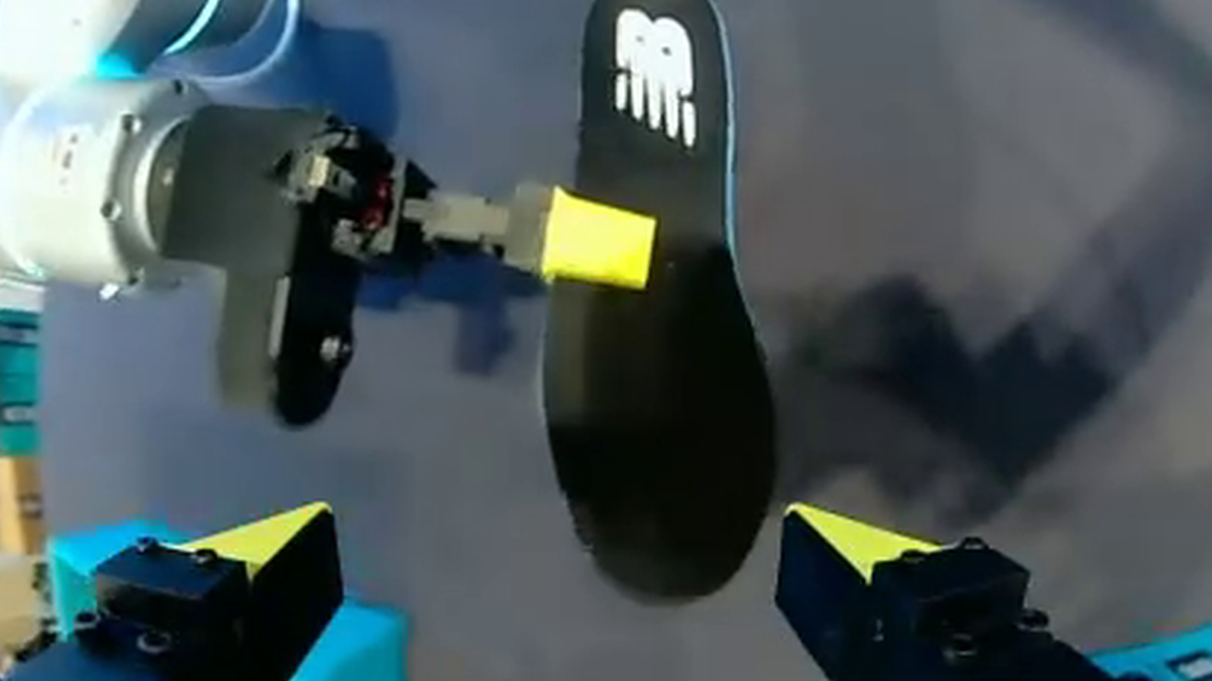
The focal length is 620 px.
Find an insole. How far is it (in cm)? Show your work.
Pixel: (655, 295)
Edges: (551, 300), (734, 277)
Size in the image = √((734 − 551)² + (300 − 277)²) = 184 px
Actual size ≈ 6.6 cm
Distance = focal length × actual size ÷ size in the image = 620 × 6.6 ÷ 184 = 22.2 cm
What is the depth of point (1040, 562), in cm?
32.0
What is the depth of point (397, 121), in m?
0.506
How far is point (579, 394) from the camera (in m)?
0.219
